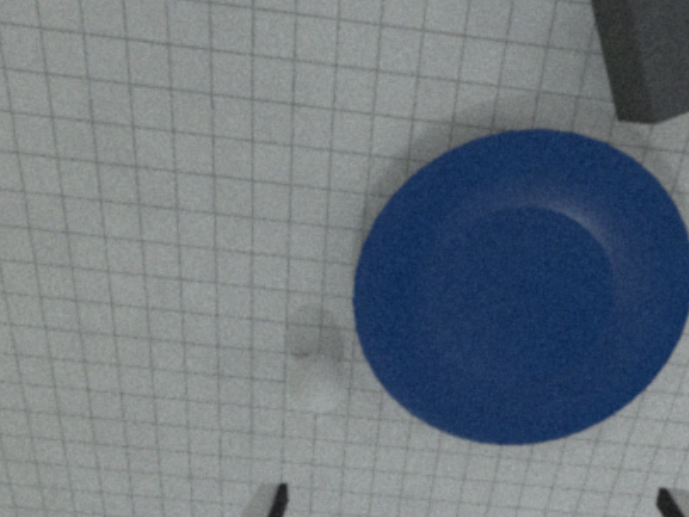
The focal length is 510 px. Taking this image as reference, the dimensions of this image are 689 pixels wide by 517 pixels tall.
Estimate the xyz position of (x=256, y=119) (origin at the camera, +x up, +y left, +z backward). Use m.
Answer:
(0.083, 0.052, -0.329)

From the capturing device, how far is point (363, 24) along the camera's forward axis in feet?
1.001

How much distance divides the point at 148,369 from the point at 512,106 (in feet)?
1.028

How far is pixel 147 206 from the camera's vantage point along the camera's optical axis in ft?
1.165

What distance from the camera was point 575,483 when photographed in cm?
37.9

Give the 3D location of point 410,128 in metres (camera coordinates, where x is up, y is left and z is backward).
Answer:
(0.079, -0.042, -0.318)

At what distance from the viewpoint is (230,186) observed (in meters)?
0.344

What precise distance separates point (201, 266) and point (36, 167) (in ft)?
0.378

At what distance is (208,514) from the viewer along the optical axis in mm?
430

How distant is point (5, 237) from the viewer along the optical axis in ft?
1.229

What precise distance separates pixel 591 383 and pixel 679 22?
0.753ft

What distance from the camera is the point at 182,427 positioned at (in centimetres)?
40.6

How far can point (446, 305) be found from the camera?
0.344 meters
